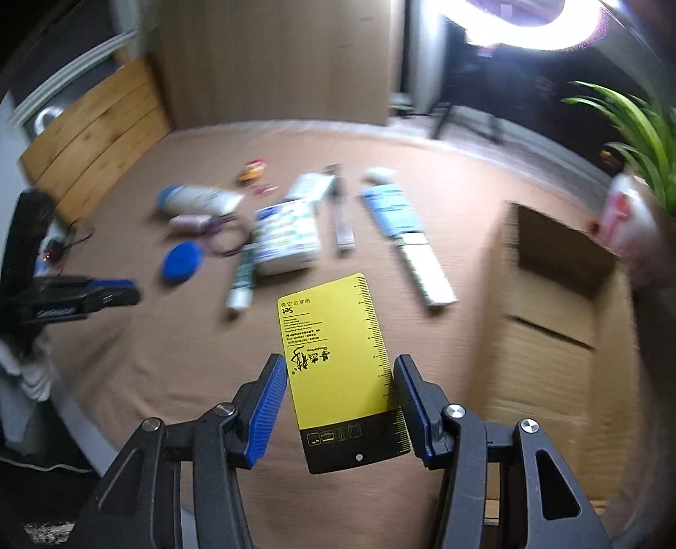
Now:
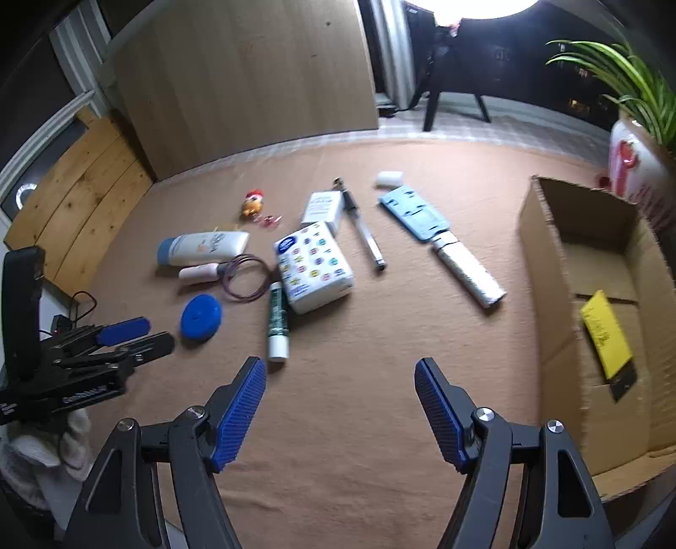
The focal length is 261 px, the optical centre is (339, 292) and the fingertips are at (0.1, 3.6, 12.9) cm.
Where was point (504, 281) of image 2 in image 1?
[458, 290]
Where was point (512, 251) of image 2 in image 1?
[477, 266]
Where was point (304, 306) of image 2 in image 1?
[266, 269]
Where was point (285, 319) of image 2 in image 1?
[252, 278]
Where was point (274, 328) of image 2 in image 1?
[236, 283]
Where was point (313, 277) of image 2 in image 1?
[280, 245]
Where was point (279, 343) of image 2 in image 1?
[237, 296]
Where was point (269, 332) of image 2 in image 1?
[232, 285]
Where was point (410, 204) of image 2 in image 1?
[390, 201]
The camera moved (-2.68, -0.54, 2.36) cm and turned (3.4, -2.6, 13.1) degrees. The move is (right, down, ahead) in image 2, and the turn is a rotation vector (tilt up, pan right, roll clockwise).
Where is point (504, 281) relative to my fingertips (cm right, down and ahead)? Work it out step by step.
Same point in image 1: (458, 290)
Lens distortion: too large to triangulate
Estimated depth ~ 19.8 cm
Right of the camera ~ 14.6 cm
Down from the camera ~ -1.0 cm
From the fingertips = (right, down, depth) - fingertips = (14.6, -1.0, 19.8) - (0.1, 3.6, 12.9) = (14.5, -4.6, 6.9) cm
Between the fingers? no
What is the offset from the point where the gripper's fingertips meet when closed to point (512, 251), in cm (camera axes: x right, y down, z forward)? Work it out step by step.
Same point in image 1: (477, 266)
Lens distortion: too large to triangulate
Estimated depth ~ 21.0 cm
Right of the camera ~ 16.8 cm
Down from the camera ~ -3.9 cm
From the fingertips = (right, down, depth) - fingertips = (16.8, -3.9, 21.0) - (0.1, 3.6, 12.9) = (16.7, -7.5, 8.1) cm
Between the fingers? no
